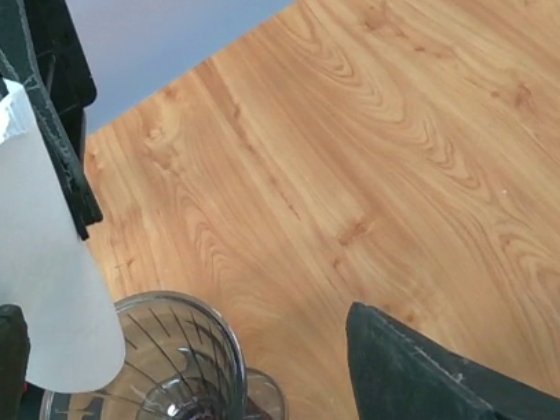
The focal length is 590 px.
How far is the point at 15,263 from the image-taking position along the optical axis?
0.433ft

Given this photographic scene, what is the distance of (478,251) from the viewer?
0.472 m

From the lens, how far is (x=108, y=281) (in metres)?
0.571

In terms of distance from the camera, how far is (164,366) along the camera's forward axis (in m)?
0.300

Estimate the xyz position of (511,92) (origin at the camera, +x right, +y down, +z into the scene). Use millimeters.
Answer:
(193, -98, 546)

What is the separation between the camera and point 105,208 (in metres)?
0.631

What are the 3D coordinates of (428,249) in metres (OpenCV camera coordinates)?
(0.113, 0.032, 0.485)

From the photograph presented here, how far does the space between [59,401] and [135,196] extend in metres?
0.377

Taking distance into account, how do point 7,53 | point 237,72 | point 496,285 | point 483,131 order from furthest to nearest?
point 237,72 → point 483,131 → point 496,285 → point 7,53

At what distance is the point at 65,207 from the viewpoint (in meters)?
0.141

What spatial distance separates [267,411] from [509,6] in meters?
0.477

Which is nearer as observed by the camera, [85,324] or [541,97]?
[85,324]

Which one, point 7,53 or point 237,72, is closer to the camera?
point 7,53

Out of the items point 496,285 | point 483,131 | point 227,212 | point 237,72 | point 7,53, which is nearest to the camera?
point 7,53

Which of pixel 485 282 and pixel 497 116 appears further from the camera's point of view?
pixel 497 116

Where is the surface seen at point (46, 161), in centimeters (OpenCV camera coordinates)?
(-5.4, -1.1, 13.1)

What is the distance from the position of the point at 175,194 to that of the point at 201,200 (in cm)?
3.3

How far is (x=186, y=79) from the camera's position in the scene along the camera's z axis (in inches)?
27.87

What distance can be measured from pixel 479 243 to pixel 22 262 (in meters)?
0.402

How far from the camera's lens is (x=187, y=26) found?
72.9cm

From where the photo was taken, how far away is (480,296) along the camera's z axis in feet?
1.479

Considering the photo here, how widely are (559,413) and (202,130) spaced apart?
588 millimetres

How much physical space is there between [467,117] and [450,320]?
19.0cm
